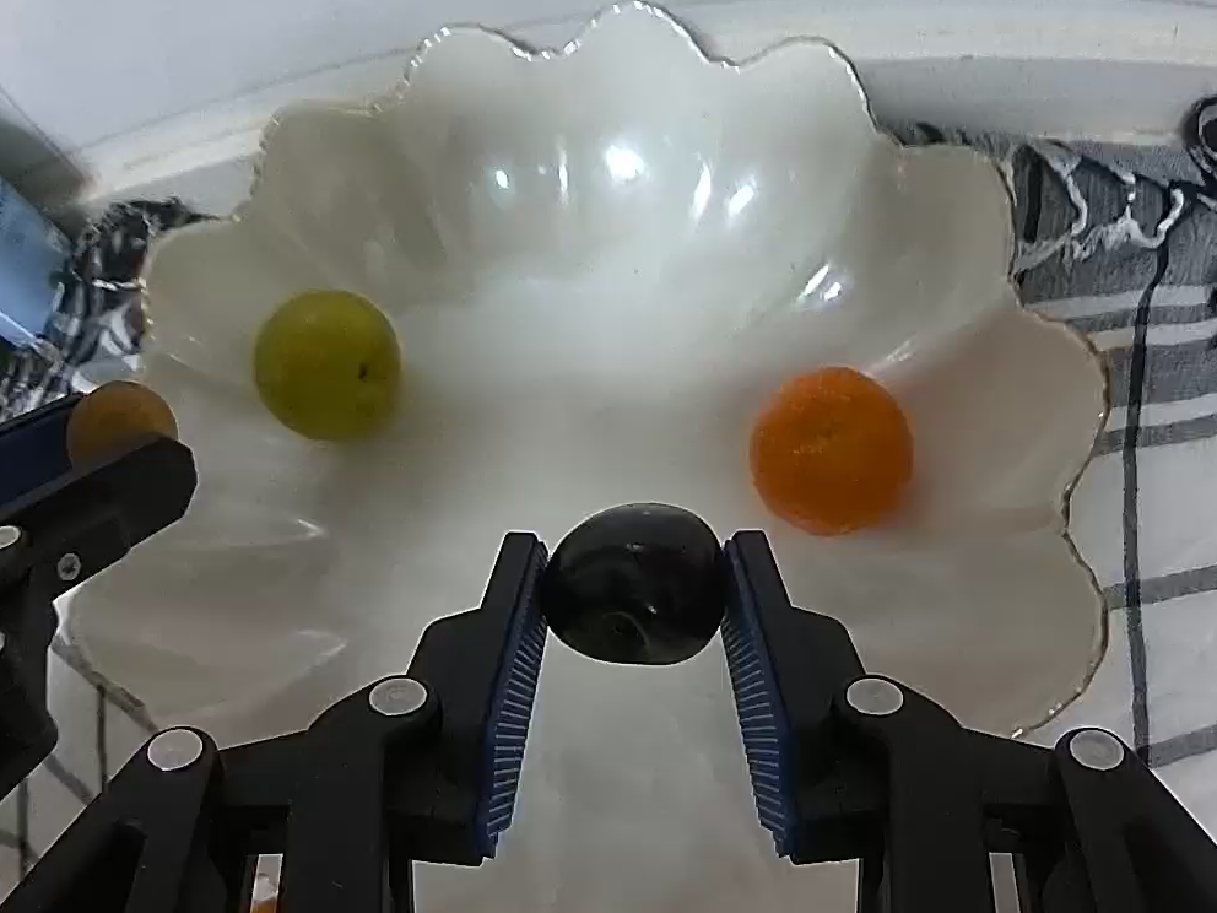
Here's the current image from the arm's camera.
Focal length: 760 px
**Question:** If the green round fruit at pixel (x=325, y=351) tows the orange fruit at pixel (x=829, y=439) behind it, which way is the pair heading in the image, left or right?
A: right
B: left
**Answer:** B

**Question:** To find the green round fruit at pixel (x=325, y=351) in a copy of this photo rotated 180 degrees, should you look on the right or left?
A: left
B: right
**Answer:** B

